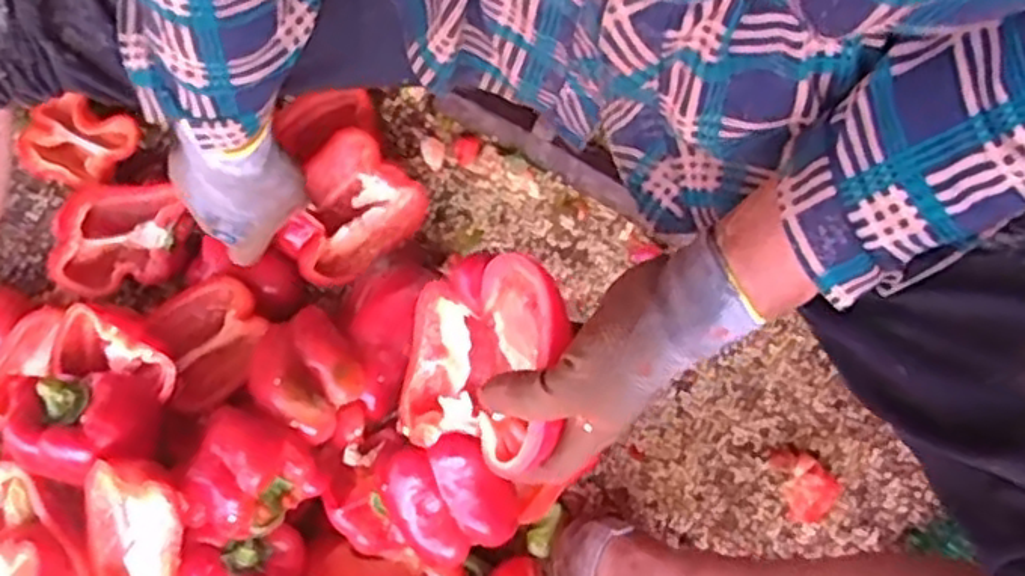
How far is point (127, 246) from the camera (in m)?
0.671
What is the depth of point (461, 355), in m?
0.440
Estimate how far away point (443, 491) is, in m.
0.559
